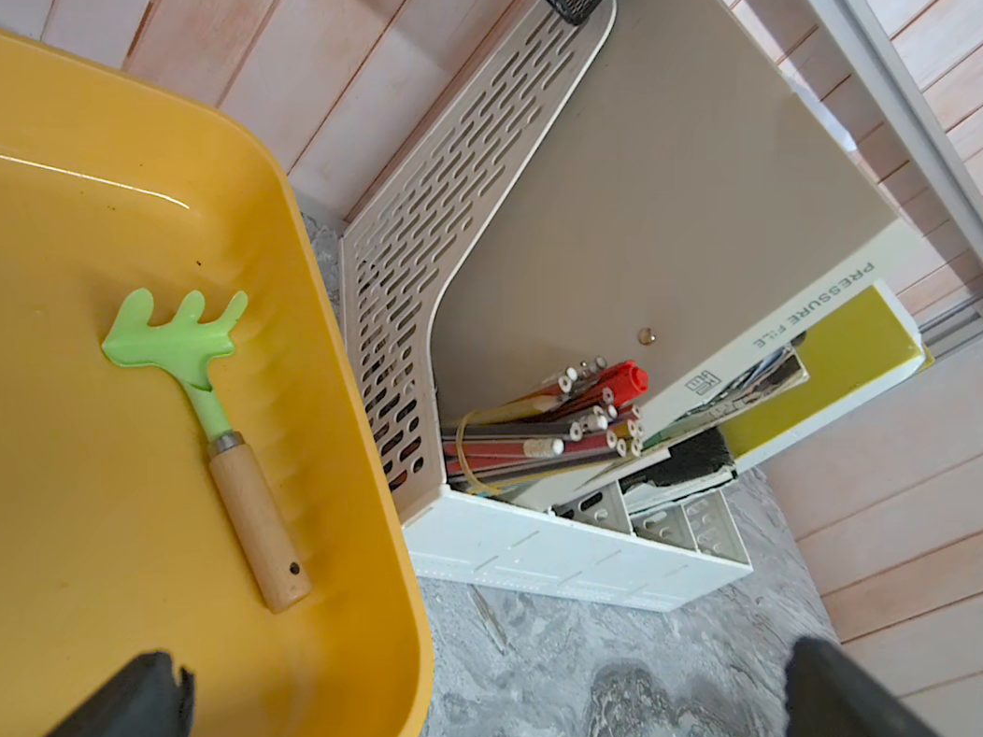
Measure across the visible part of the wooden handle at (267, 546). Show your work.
Real size ~ 7.9 cm
Opposite edges: (224, 449), (293, 603)
Apparent size = sqrt((293 - 224)**2 + (603 - 449)**2) = 169 px
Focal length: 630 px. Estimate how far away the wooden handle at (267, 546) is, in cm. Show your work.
Distance from the camera = focal length * real size / apparent size = 630 * 7.9 / 169 = 29.4 cm
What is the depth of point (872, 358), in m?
0.428
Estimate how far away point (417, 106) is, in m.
0.514
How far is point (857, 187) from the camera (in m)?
0.242
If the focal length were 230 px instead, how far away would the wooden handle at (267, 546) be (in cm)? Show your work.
Distance from the camera = focal length * real size / apparent size = 230 * 7.9 / 169 = 10.8 cm
